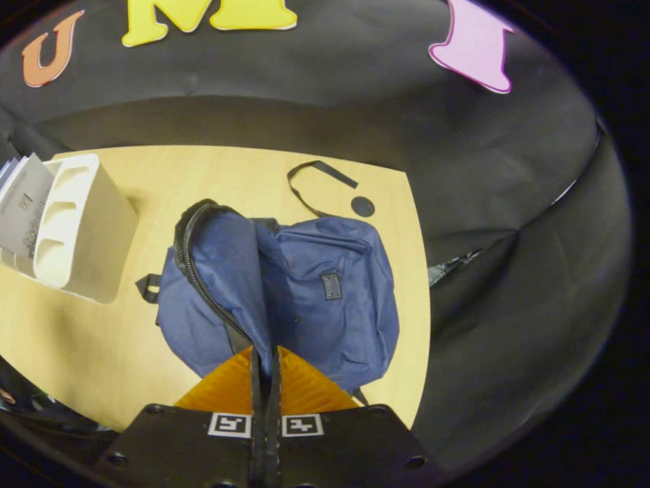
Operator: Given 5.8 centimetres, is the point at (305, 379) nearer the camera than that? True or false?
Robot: false
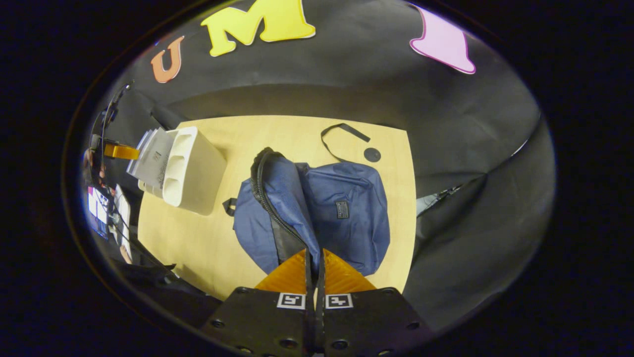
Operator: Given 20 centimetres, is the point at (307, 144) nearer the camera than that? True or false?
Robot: false
